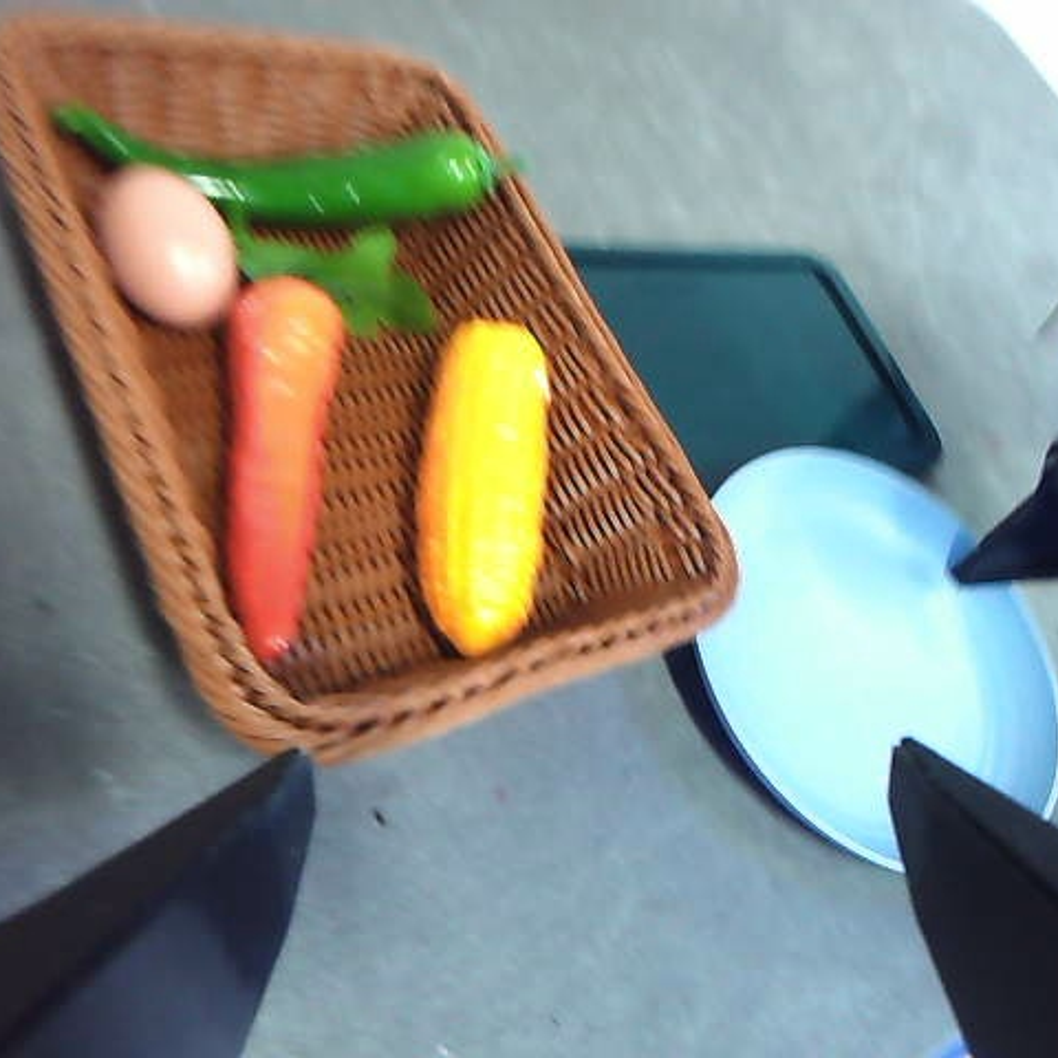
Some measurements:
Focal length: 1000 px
Question: After swapping the orange-yellow corn with the pinkish round fruit at [166, 241], is the pinkish round fruit at [166, 241] on the left or right side of the orange-yellow corn, as seen by the camera?
A. right
B. left
Answer: A.

Question: To move the long green pepper at [303, 179] off the picture by the shortest route, should it be slid right or left?
A. right
B. left
Answer: B.

Question: Which side of the pinkish round fruit at [166, 241] would you tap to send it away from the middle of the picture, right or left?
A. left
B. right
Answer: B.

Question: In normalised coordinates running from -1 at the left edge to +1 at the right edge, is the carrot's horizontal coordinate negative or positive?
A. positive
B. negative
Answer: B.

Question: Counting items across the picture from one side, which side, right or left, should you count from for the orange-yellow corn to be counted after the carrot?
A. left
B. right
Answer: A.

